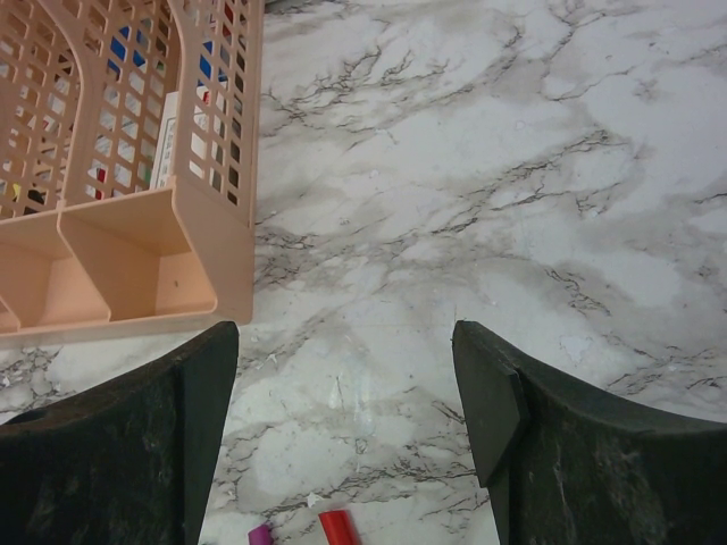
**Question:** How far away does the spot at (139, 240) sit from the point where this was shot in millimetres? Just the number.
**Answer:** 312

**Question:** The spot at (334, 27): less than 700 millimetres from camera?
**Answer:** Yes.

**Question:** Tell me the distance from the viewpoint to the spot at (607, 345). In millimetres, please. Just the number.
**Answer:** 246

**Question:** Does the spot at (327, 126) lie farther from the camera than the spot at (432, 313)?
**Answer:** Yes.

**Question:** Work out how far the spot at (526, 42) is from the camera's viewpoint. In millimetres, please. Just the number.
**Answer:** 314

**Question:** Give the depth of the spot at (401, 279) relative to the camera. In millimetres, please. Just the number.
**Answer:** 290

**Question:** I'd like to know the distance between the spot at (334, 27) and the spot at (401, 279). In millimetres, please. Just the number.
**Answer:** 227

